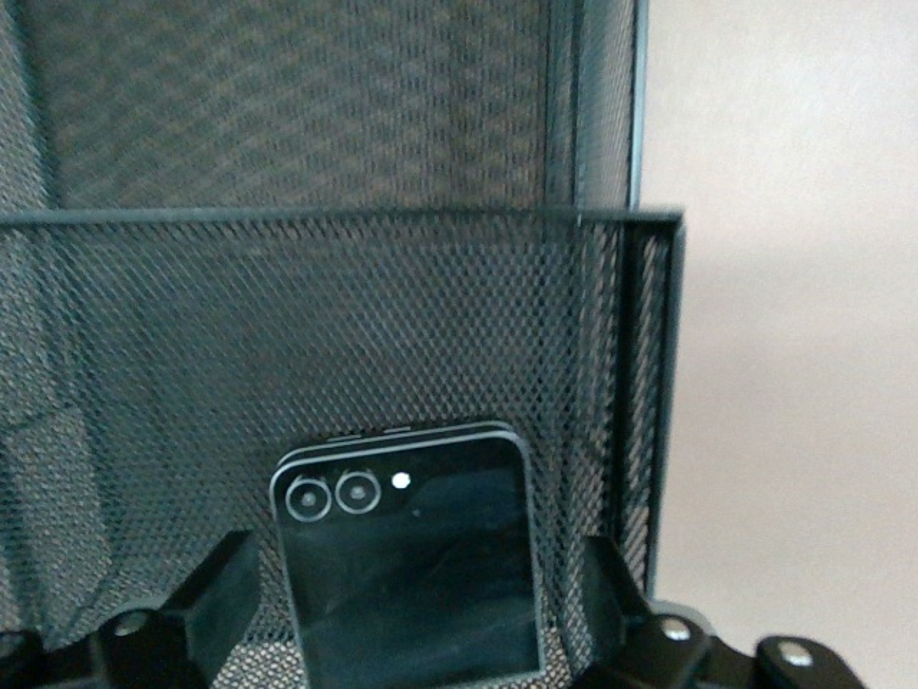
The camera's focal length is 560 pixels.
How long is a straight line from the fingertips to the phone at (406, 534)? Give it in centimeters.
0.7cm
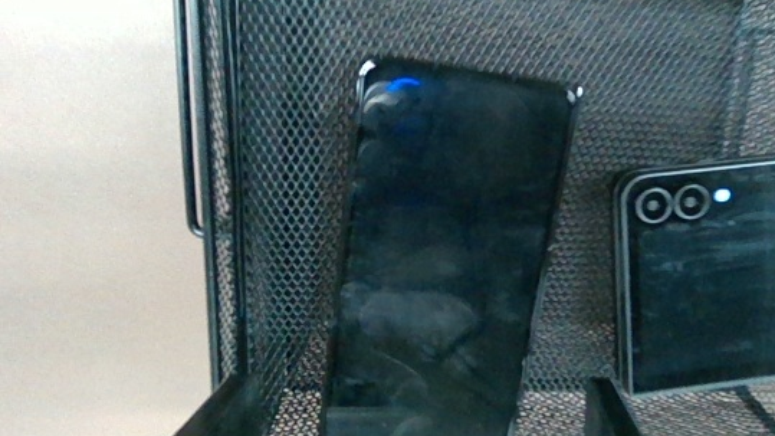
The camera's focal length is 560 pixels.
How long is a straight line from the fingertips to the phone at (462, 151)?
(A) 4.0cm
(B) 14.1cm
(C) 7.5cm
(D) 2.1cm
(C)
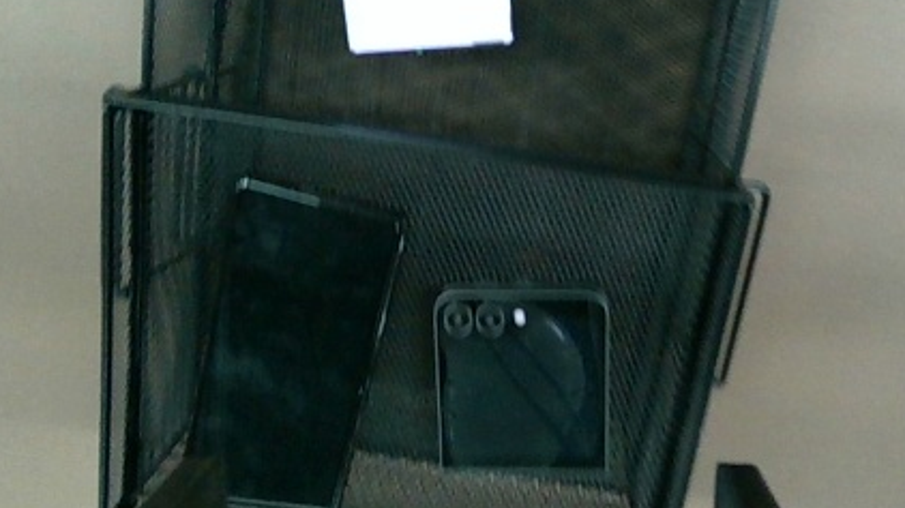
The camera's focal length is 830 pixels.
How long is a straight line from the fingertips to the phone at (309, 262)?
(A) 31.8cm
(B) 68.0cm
(A)
